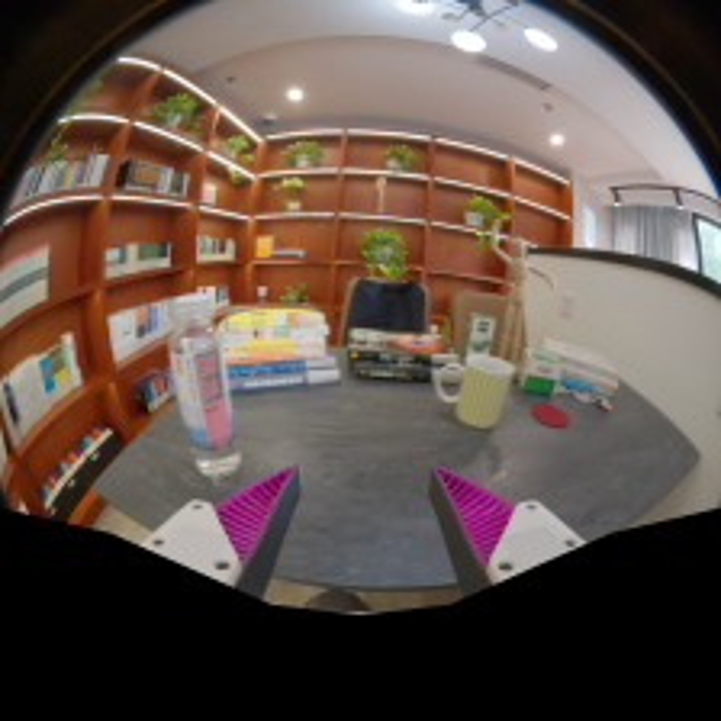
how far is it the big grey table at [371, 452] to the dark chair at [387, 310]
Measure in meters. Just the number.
0.912
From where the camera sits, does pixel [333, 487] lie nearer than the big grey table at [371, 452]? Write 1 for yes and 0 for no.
1
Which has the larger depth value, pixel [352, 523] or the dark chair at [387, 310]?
dark chair at [387, 310]
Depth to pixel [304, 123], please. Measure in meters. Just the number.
1.899
